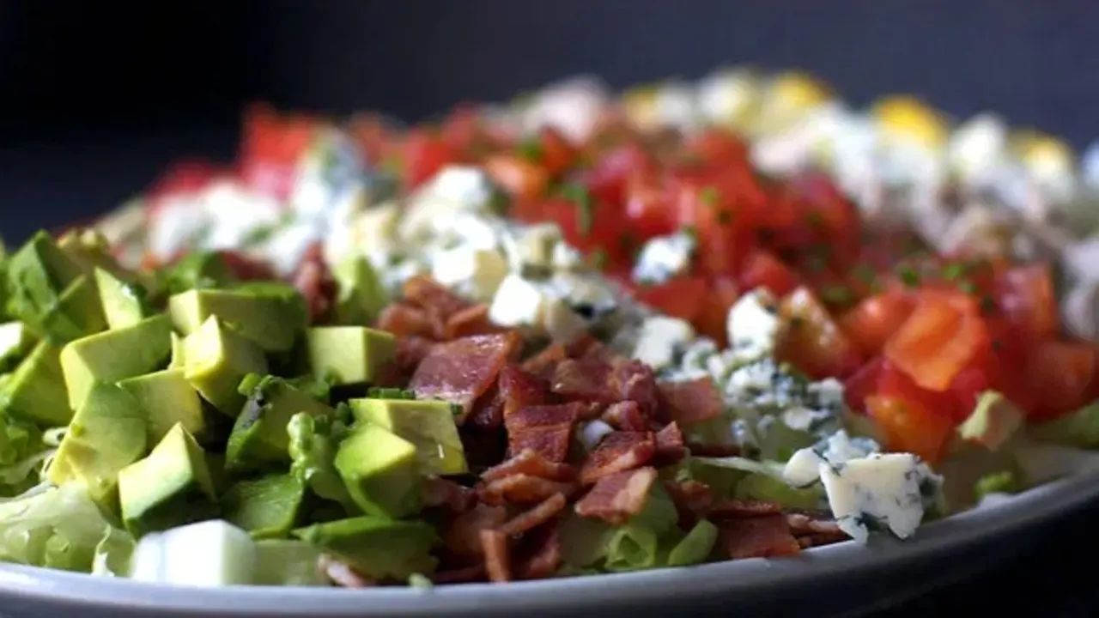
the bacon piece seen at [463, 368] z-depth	34.0 centimetres
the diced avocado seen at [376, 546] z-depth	30.4 centimetres
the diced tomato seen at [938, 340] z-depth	37.7 centimetres
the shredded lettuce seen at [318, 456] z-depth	31.1 centimetres
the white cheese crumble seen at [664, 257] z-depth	41.5 centimetres
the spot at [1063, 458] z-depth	36.6 centimetres
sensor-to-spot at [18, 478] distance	33.5 centimetres
